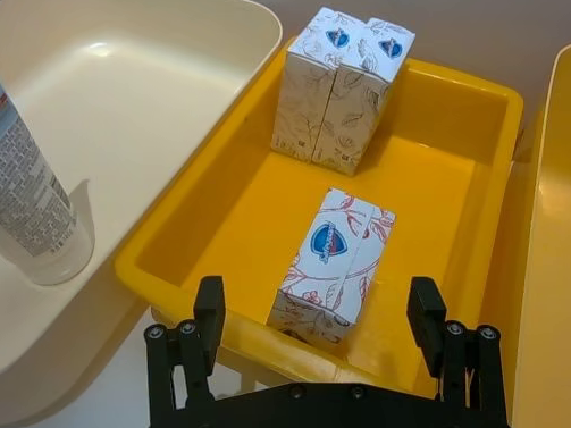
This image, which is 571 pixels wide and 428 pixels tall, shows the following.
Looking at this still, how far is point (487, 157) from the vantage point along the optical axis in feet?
1.036

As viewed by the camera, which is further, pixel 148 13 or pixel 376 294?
pixel 148 13

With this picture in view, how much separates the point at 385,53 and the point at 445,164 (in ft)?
0.397

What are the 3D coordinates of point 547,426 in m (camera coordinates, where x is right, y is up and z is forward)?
(0.152, -0.123, 0.258)

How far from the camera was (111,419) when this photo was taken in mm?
256

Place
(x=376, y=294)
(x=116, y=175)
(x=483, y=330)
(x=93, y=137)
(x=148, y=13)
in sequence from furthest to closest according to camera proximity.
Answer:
(x=148, y=13)
(x=93, y=137)
(x=116, y=175)
(x=376, y=294)
(x=483, y=330)

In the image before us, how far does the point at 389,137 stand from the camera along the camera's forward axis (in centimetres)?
37.5

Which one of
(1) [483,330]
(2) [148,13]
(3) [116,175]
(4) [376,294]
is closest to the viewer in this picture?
(1) [483,330]

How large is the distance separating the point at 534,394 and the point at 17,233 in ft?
1.033

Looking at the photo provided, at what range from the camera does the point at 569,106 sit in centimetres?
30.2

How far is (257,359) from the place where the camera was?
206 mm

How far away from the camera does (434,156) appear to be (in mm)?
366

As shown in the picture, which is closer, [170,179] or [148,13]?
[170,179]

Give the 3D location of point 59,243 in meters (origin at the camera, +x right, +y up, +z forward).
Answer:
(-0.140, -0.018, 0.277)

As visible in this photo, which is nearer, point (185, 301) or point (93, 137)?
point (185, 301)

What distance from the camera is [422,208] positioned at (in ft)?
1.107

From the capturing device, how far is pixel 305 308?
0.616 ft

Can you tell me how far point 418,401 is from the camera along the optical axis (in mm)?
118

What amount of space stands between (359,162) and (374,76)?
0.322 ft

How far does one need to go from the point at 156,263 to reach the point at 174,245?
1.7cm

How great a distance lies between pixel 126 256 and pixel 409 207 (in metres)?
0.208

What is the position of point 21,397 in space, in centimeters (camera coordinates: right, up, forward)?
(-13.2, -9.2, 22.4)

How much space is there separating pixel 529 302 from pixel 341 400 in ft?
0.765
